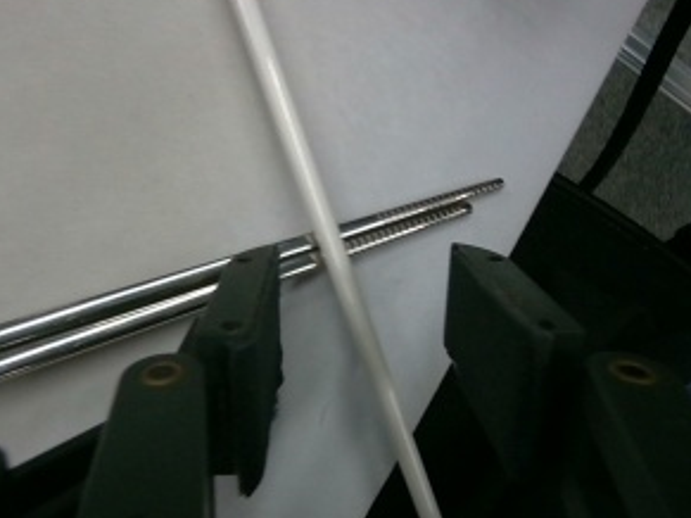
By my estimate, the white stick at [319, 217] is 13.1 centimeters from the camera.
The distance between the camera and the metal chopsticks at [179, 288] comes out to 12.0 centimeters.
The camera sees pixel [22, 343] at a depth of 10.9 centimeters.
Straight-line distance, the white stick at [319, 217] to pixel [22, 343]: 7.3 centimeters.
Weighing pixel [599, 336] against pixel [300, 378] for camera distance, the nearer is pixel [300, 378].
